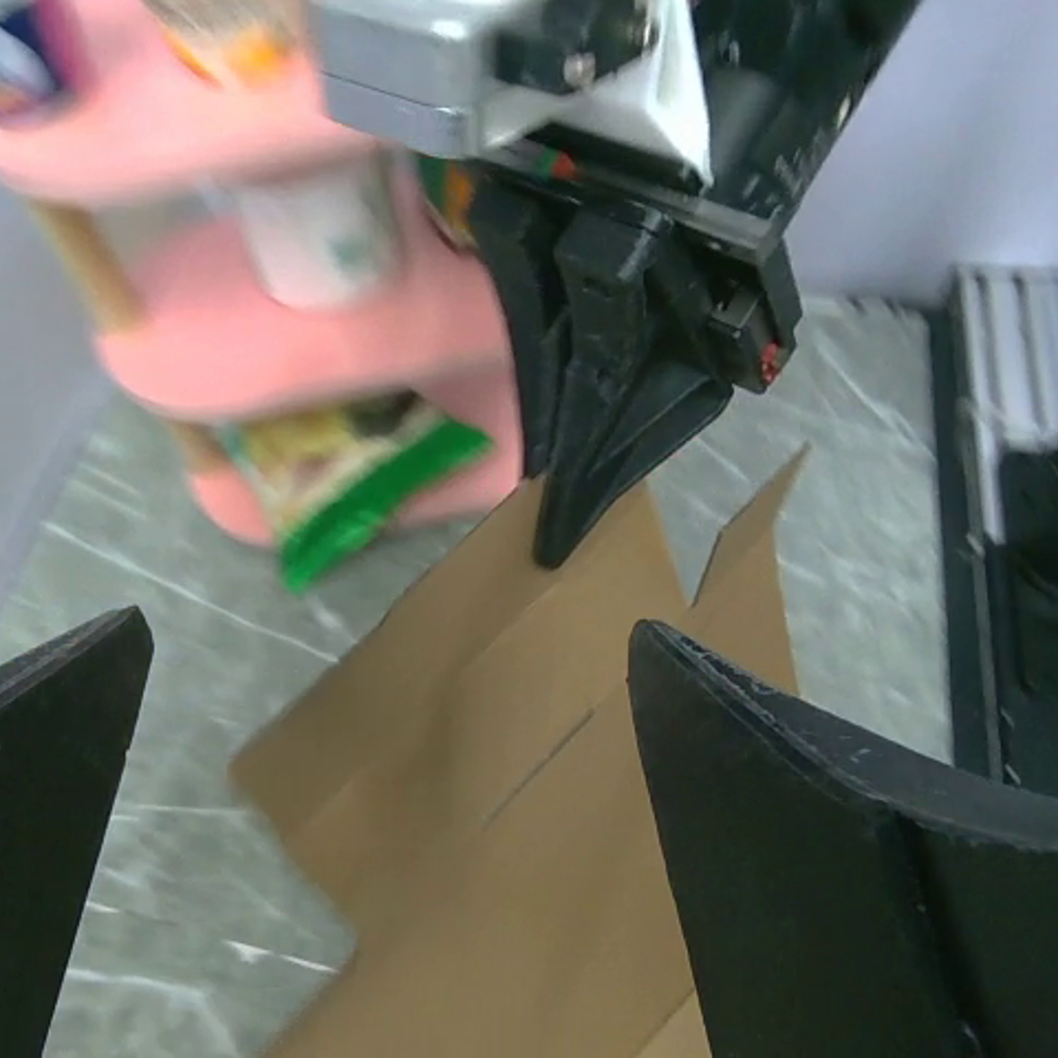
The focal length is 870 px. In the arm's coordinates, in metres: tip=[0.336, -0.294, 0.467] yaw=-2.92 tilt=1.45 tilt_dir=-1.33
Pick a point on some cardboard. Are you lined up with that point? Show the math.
Cardboard: at (452, 783)
Spot straight below the gripper: (488, 880)
Offset right in the image ≈ -0.007 m
Offset up in the image ≈ 0.023 m
Image right, in the arm's axes = (cos(yaw), sin(yaw)) = (cos(-2.92), sin(-2.92)) = (-0.976, -0.220)
Image up, in the arm's axes = (-sin(yaw), cos(yaw)) = (0.220, -0.976)
Move = offset right * image right + offset up * image up = -0.007 * (-0.976, -0.220) + 0.023 * (0.220, -0.976) = (0.012, -0.021) m
Goal = tip + move = (0.336, -0.294) + (0.012, -0.021) = (0.348, -0.315) m
Distance to move = sqrt(0.012^2 + (-0.021)^2) = 0.024 m
Lined up (within 0.02 m)? 0.024 >= 0.02, so no
